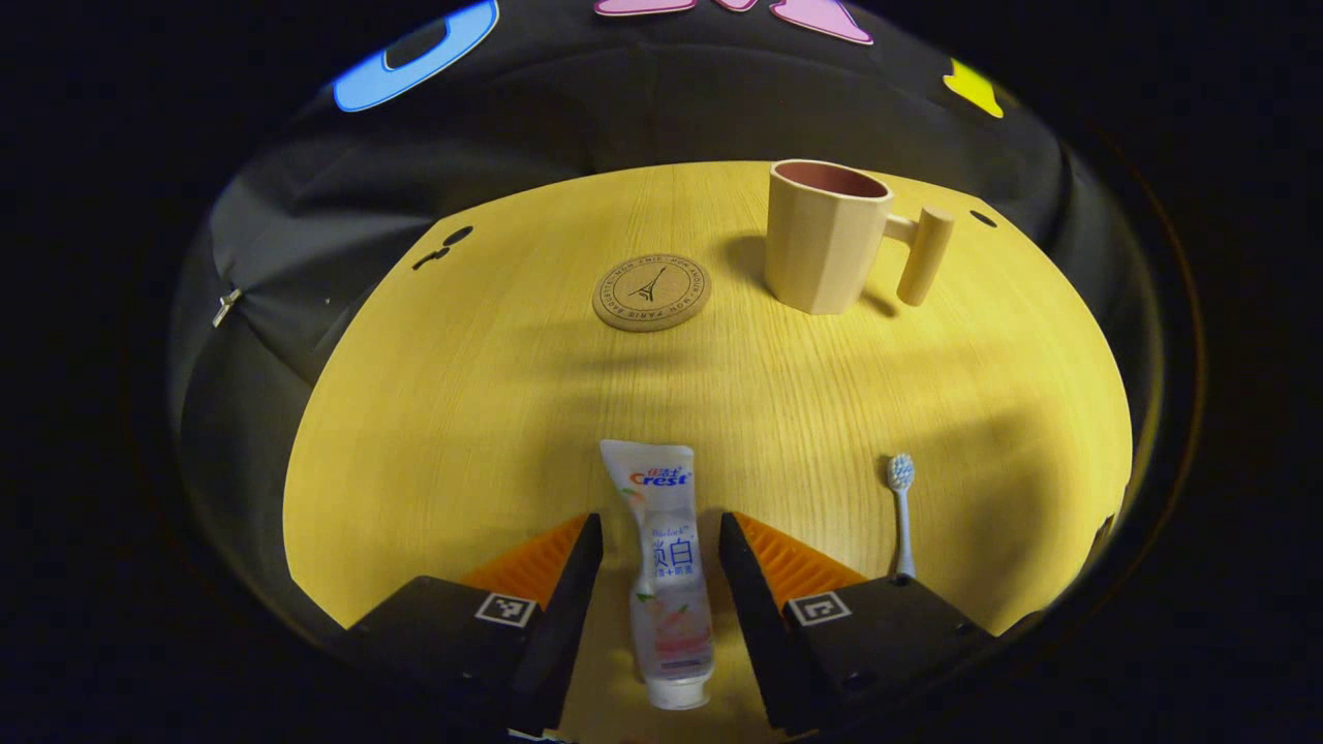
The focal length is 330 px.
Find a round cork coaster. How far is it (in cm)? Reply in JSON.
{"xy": [654, 290], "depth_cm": 24.3}
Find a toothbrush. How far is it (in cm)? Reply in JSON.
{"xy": [902, 463], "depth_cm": 14.1}
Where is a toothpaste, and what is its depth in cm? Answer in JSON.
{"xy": [649, 468], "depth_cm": 14.8}
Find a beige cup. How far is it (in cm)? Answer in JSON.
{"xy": [829, 203], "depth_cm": 13.6}
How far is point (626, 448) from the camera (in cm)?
15.6
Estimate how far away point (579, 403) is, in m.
0.198
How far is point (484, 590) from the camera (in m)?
0.066
